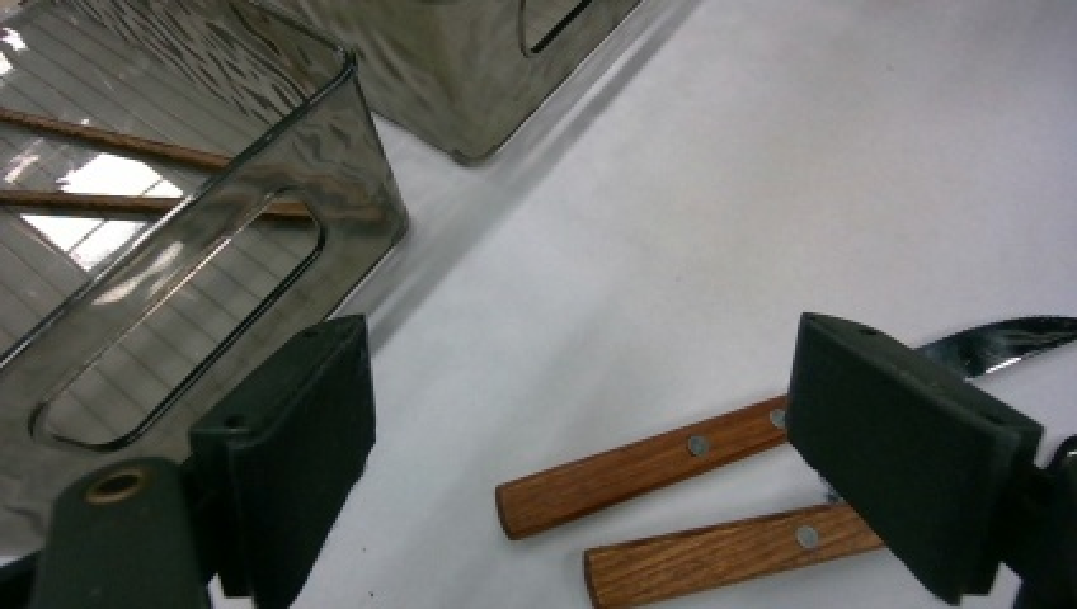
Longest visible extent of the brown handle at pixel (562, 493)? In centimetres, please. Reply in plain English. It comes to about 8.5 cm.
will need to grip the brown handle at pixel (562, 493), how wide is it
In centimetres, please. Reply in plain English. That'd be about 1.4 cm.
